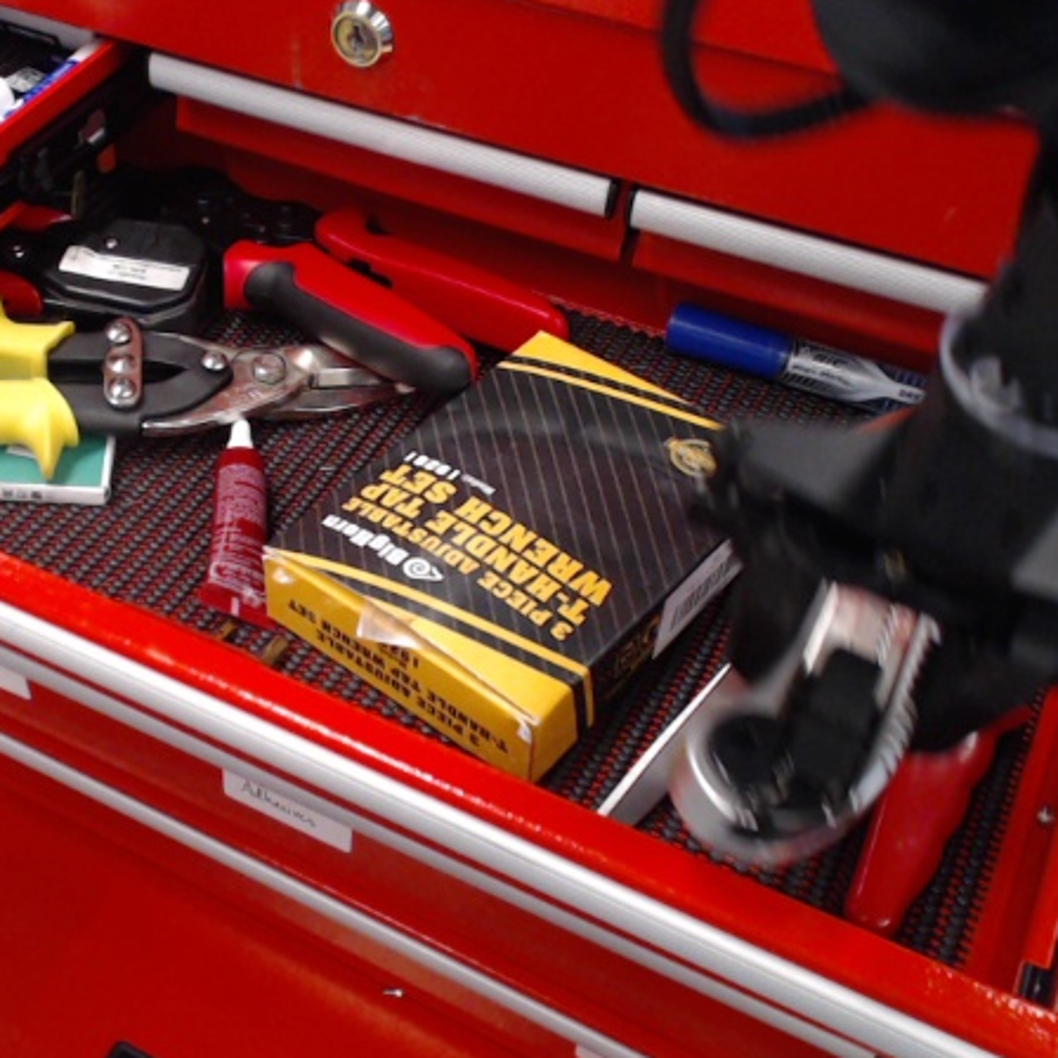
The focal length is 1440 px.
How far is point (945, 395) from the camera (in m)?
0.264
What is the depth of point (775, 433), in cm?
30.2
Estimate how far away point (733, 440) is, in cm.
30.0
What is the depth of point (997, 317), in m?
0.252
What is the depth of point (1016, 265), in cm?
24.5
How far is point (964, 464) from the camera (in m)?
0.268
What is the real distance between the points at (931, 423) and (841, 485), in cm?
3.1
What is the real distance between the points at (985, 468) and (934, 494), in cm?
1.3
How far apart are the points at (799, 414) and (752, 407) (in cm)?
1.0
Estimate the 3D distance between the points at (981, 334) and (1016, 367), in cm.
1.0
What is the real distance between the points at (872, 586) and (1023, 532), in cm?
4.3
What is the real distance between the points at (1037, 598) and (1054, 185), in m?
0.089
